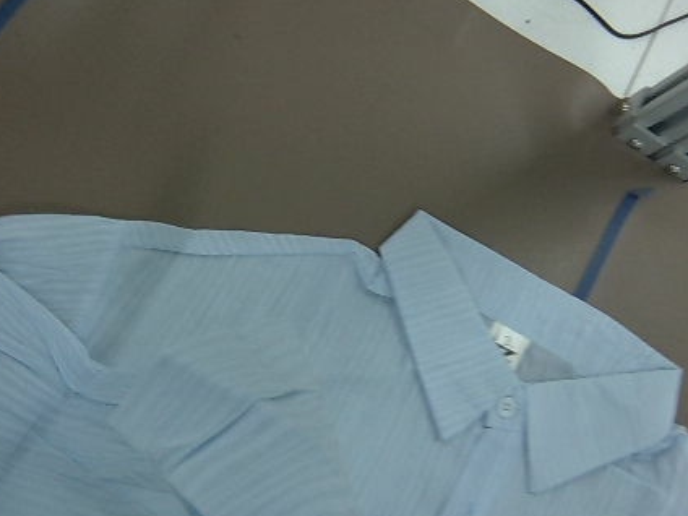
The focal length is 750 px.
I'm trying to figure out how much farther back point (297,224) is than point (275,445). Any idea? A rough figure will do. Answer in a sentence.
In this image, point (297,224) is behind point (275,445) by roughly 8 inches.
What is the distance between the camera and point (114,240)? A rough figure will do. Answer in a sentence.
Along the camera's viewing axis, point (114,240) is 17 inches out.
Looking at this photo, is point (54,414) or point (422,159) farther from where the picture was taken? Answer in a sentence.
Checking point (54,414) against point (422,159), the farther from the camera turns out to be point (422,159).
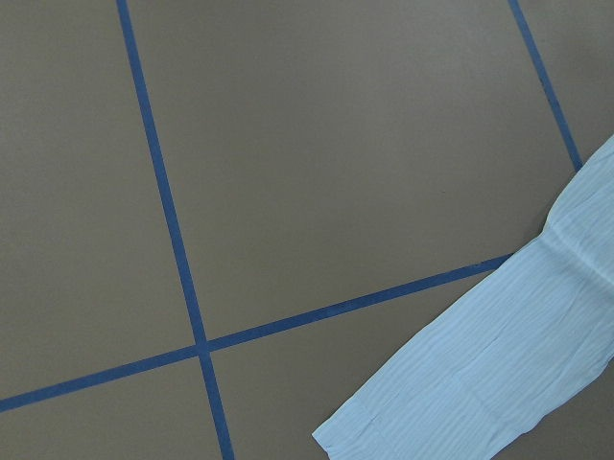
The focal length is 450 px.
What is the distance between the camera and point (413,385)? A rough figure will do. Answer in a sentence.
Along the camera's viewing axis, point (413,385) is 16 inches out.
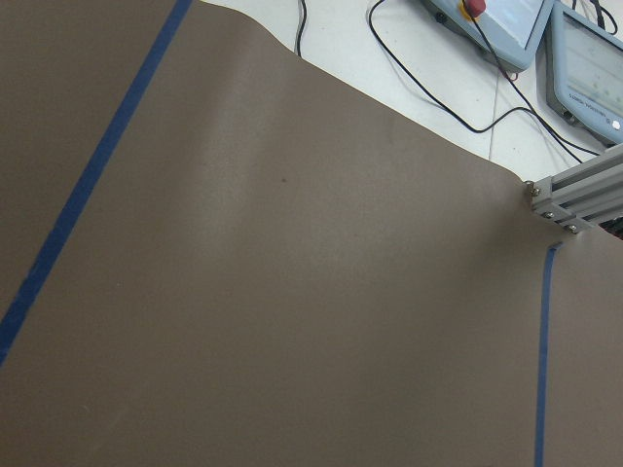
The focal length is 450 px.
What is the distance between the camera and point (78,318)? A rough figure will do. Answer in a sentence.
Along the camera's viewing axis, point (78,318) is 10 inches out.
